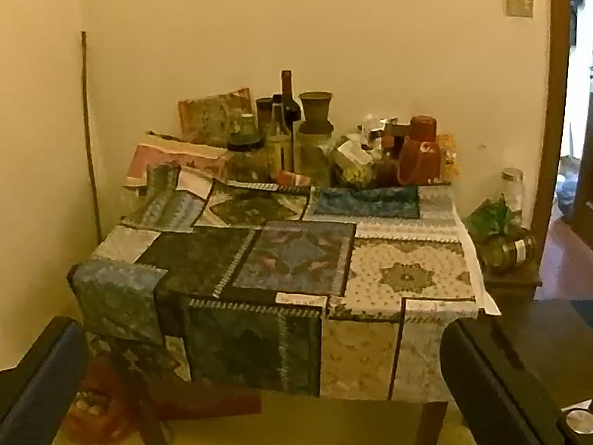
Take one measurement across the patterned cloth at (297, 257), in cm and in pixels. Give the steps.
Physical size ≈ 19.1 cm
Edges: (247, 255), (348, 260)
Apparent size = sqrt((348 - 247)^2 + (260 - 255)^2) = 101 px
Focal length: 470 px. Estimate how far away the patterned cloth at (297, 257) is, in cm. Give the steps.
Depth = focal length * physical size / apparent size = 470 * 19.1 / 101 = 88.9 cm
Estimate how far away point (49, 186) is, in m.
1.378
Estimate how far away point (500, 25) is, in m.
1.125
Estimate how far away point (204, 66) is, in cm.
139.8
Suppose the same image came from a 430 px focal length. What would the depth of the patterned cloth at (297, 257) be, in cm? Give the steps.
Depth = focal length * physical size / apparent size = 430 * 19.1 / 101 = 81.3 cm
